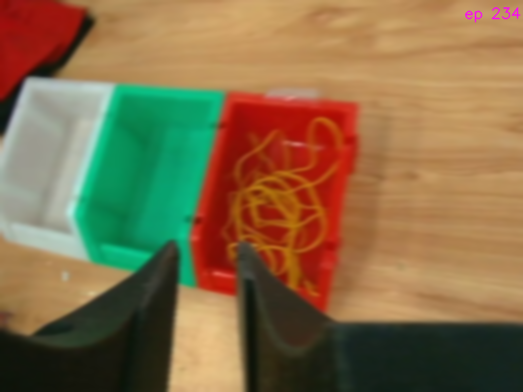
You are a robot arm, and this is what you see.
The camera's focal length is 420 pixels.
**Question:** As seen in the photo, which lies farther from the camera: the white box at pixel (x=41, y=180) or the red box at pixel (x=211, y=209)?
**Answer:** white box

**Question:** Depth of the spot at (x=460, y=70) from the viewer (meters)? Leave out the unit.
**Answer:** 0.43

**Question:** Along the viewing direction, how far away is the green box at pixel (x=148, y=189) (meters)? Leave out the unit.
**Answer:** 0.46

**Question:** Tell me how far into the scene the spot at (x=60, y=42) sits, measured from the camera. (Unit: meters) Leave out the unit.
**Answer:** 0.53

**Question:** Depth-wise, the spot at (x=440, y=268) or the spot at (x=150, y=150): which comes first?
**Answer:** spot at (x=440, y=268)

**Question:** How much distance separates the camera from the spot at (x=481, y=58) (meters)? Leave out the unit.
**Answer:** 0.43

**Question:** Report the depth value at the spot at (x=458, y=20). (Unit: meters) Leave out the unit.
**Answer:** 0.44

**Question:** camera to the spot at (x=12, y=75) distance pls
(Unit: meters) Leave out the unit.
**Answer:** 0.51

